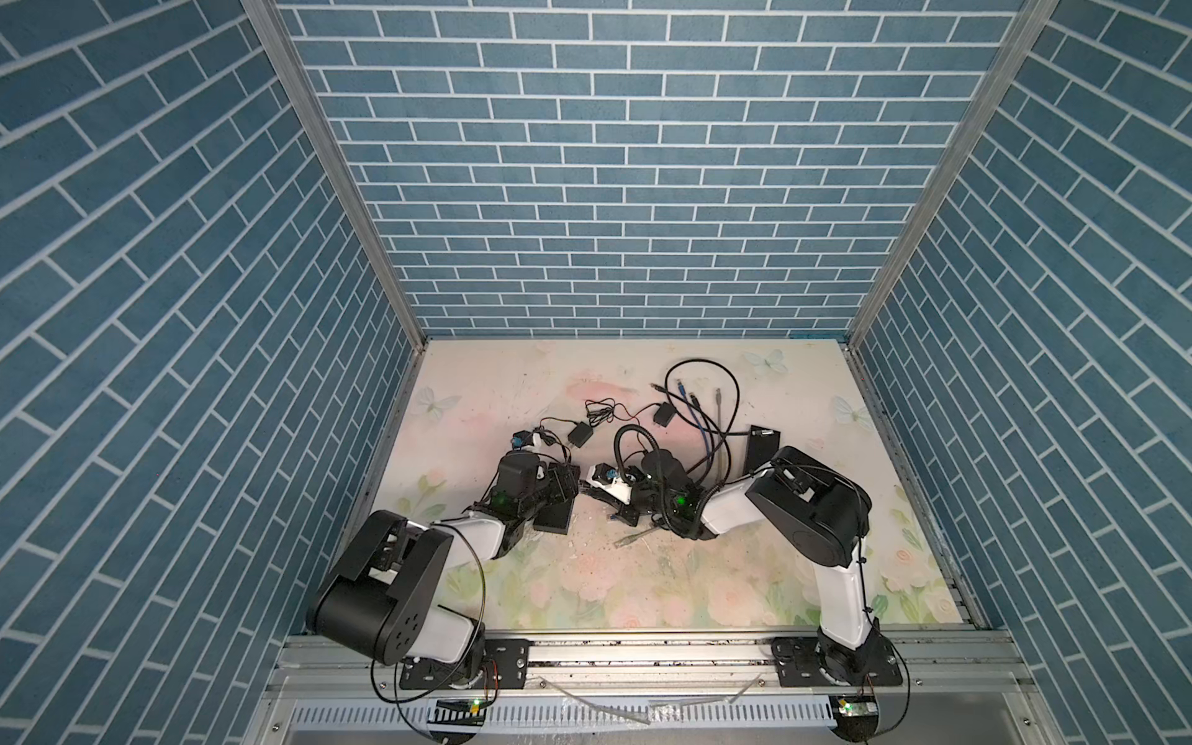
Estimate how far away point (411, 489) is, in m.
0.96
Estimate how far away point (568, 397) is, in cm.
111.9
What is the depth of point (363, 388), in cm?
101.9
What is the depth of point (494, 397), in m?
1.12
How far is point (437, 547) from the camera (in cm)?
46.9
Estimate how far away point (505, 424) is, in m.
1.06
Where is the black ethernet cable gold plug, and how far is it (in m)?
(667, 392), 1.116 m
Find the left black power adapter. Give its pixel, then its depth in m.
(582, 433), 1.030 m
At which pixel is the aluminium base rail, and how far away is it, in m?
(525, 688), 0.733 m
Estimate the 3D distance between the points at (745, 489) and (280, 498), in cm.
75.1
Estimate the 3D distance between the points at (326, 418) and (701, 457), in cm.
76.0
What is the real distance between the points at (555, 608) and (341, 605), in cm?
44.8
